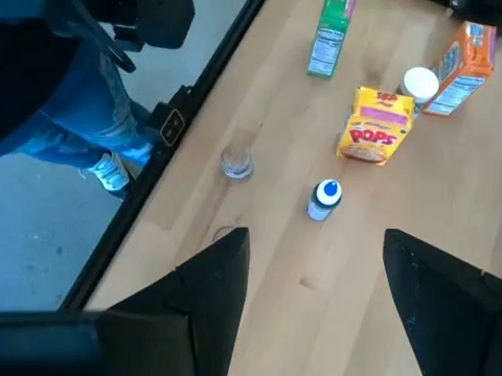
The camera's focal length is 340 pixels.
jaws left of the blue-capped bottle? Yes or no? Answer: Yes
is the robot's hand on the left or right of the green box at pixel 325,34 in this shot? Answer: Left
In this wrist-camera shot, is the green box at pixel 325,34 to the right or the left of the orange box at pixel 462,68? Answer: Left
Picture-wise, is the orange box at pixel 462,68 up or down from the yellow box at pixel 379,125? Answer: Up
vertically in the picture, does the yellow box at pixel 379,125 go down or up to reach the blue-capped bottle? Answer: Down
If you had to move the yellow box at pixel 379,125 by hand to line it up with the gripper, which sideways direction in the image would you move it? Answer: Left
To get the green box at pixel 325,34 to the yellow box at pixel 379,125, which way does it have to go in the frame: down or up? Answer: Down
